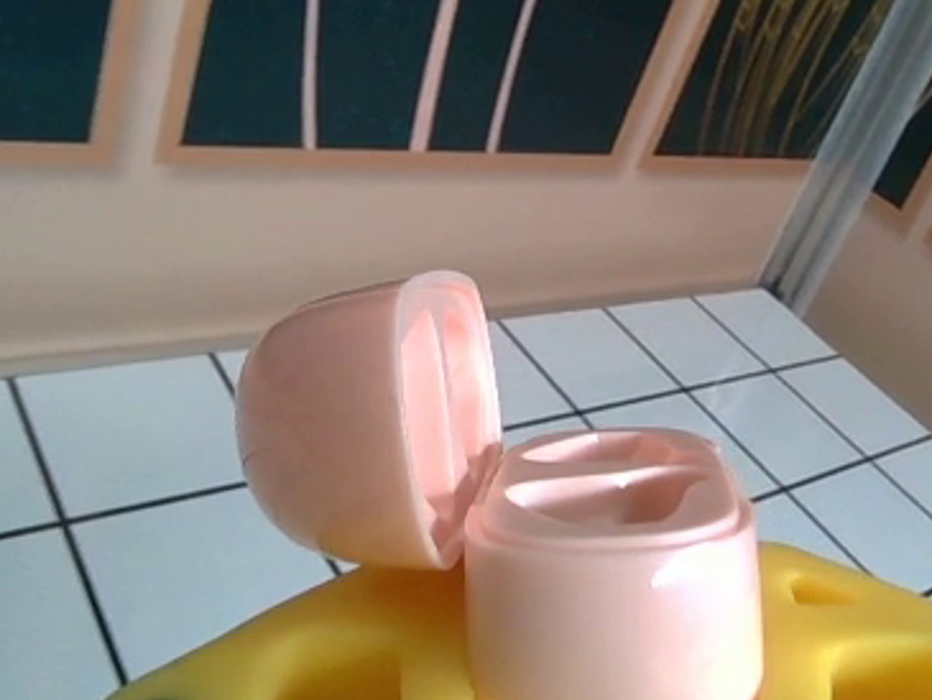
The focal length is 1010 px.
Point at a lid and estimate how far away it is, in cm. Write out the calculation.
Location: (366, 397)
Opposite edges: (368, 289), (368, 563)
Size in pixels = 563 - 289 = 274 px
Physical size ≈ 1.9 cm
Distance from the camera = focal length · physical size / size in pixels = 1010 · 1.9 / 274 = 7.0 cm
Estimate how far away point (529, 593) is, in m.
0.063
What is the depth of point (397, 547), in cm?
7.1
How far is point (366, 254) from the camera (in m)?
0.637
